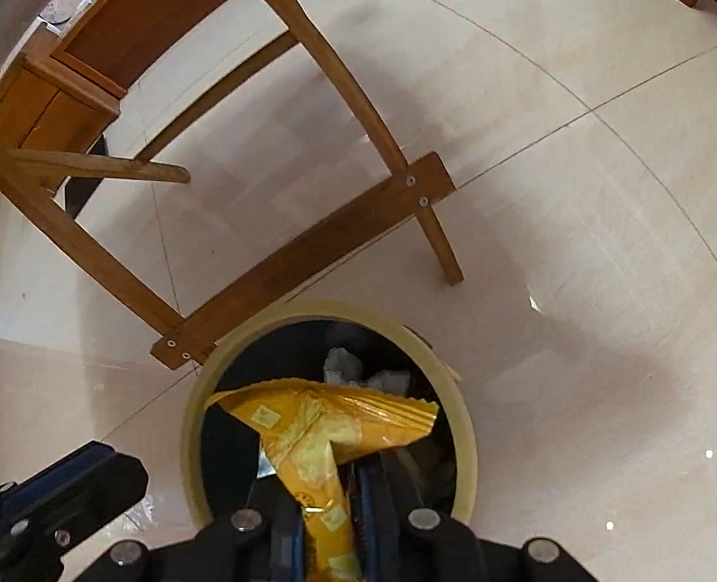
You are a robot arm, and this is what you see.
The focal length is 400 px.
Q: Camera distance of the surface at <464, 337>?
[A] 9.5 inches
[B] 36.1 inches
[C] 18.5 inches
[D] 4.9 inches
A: [C]
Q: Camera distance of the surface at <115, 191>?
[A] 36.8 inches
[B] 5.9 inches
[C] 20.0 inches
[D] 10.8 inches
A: [A]
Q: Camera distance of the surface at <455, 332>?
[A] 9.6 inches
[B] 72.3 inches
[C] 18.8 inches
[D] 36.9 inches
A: [C]
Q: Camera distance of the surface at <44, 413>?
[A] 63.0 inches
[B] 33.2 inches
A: [B]
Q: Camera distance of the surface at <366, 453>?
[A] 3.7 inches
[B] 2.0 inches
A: [A]
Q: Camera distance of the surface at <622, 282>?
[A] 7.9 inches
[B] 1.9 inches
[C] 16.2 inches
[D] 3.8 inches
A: [C]
